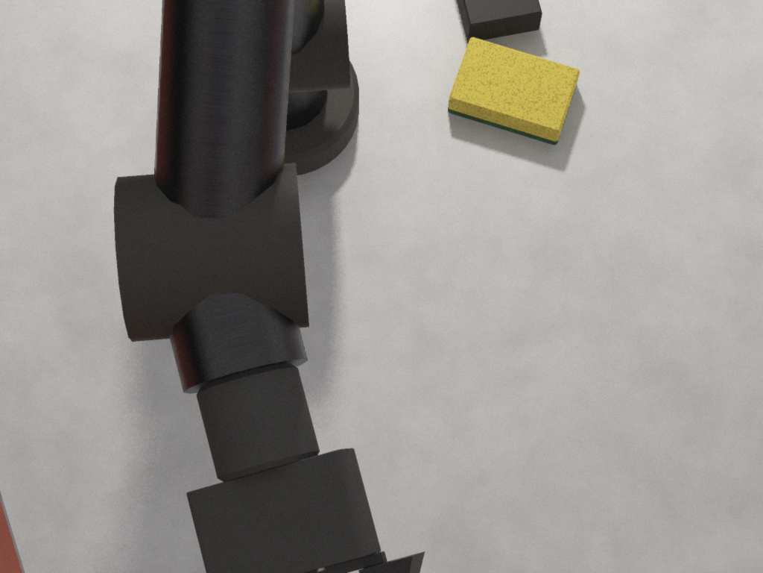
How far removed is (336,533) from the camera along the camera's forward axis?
2.991 ft

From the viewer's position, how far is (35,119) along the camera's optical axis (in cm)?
138.2

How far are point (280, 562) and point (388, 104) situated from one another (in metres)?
0.557

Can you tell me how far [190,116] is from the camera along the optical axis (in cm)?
90.3

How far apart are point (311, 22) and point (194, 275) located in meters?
0.341

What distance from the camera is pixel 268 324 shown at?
92.2cm

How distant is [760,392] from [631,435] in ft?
0.341

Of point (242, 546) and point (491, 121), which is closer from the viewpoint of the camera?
point (242, 546)

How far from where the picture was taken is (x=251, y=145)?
35.80 inches

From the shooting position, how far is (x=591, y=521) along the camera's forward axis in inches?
50.22

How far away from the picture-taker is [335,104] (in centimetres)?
135.1

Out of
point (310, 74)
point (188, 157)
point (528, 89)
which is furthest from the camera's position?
point (528, 89)

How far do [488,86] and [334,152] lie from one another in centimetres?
13.1

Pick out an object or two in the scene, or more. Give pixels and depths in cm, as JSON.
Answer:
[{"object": "sponge", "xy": [513, 91], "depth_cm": 136.9}]

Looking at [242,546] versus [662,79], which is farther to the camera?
[662,79]

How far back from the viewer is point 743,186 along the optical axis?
1370 millimetres

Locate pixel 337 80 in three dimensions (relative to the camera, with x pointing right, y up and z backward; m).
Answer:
(-0.032, 0.147, -1.249)

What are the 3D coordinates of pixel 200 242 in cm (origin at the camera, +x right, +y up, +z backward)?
(-9.4, 2.3, -91.1)
